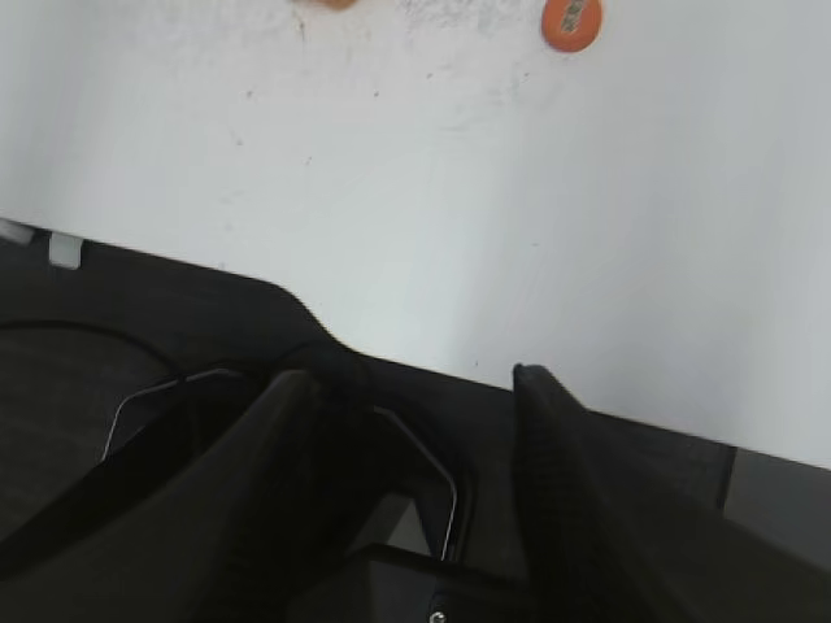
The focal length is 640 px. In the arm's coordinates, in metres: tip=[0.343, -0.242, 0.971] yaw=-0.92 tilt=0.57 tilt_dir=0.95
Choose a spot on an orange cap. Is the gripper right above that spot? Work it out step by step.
Orange cap: at (569, 20)
Spot straight below the gripper: (477, 385)
Gap right in the image ≈ 0.047 m
Gap up in the image ≈ 0.171 m
Image right, in the arm's axes = (cos(yaw), sin(yaw)) = (cos(-0.92), sin(-0.92)) = (0.606, -0.796)
Image up, in the arm's axes = (-sin(yaw), cos(yaw)) = (0.796, 0.606)
Move = gap right × image right + gap up × image up = 0.047 × (0.606, -0.796) + 0.171 × (0.796, 0.606) = (0.165, 0.066) m
Target = tip + move = (0.343, -0.242) + (0.165, 0.066) = (0.508, -0.176) m
Length of the move = √(0.165² + 0.066²) = 0.178 m
Lined up (within 0.02 m)? 0.178 ≥ 0.02, so no
